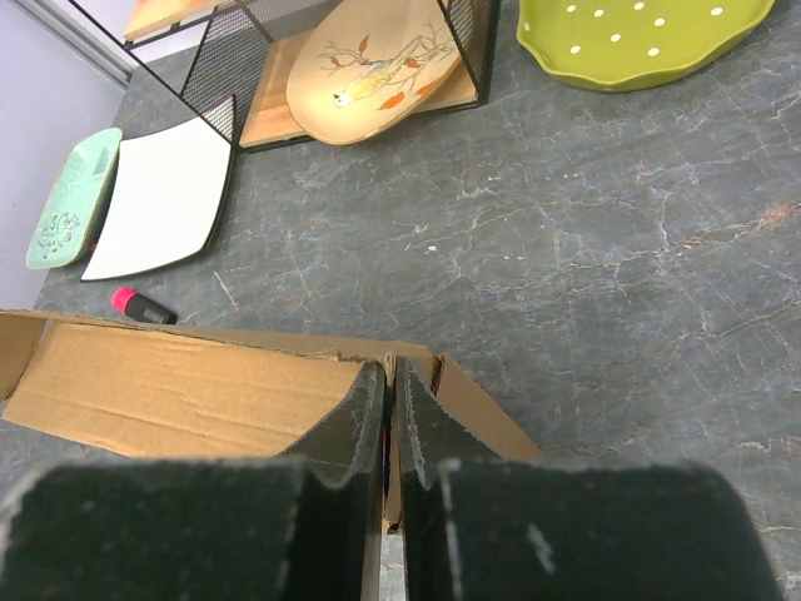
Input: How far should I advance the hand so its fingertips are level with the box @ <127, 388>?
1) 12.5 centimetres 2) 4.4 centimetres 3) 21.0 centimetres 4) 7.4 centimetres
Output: 2) 4.4 centimetres
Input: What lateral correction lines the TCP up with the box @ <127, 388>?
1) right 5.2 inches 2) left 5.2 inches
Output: 2) left 5.2 inches
